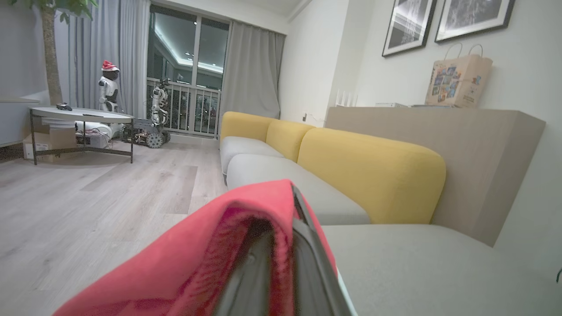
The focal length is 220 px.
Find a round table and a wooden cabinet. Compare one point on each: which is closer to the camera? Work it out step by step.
Round table: pixel (78, 116), depth ≈ 175.1 cm
Wooden cabinet: pixel (439, 132), depth ≈ 104.1 cm
Depths: 104.1 < 175.1
Closer to the camera: wooden cabinet
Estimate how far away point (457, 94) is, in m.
1.093
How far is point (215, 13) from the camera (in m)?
3.364
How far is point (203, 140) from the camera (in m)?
3.649
